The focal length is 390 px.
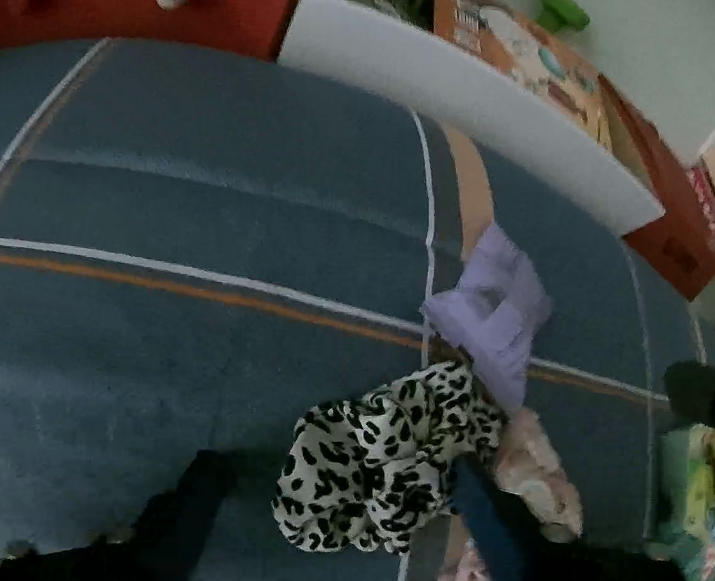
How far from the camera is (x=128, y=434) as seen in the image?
0.097 metres

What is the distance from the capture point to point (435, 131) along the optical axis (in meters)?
0.227

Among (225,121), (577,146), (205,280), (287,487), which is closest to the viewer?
(287,487)

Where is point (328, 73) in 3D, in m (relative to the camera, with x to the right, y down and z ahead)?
(-0.018, -0.155, 0.241)

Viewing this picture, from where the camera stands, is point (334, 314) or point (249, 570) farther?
point (334, 314)

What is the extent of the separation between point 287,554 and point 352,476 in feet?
0.129

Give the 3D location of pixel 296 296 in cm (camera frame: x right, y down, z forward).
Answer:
(-2.3, 0.2, 14.1)

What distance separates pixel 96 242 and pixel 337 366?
0.101 meters

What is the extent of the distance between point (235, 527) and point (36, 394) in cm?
7.9

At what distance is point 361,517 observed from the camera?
0.101 m

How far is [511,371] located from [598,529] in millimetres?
146

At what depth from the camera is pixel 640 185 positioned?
0.988 feet

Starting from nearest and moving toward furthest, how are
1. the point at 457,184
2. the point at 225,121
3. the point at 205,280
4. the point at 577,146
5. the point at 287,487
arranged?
the point at 287,487
the point at 205,280
the point at 225,121
the point at 457,184
the point at 577,146

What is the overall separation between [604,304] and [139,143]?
30.3 centimetres

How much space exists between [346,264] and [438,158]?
0.336ft

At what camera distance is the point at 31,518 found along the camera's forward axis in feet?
0.232

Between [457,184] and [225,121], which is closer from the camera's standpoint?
[225,121]

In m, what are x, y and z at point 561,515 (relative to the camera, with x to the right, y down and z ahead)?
(0.087, 0.088, 0.123)

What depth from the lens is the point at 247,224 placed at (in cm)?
14.4

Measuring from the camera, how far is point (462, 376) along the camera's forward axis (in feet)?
0.449

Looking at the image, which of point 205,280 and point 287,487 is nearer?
point 287,487

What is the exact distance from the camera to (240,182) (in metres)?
0.151

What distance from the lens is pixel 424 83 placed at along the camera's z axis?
0.800ft
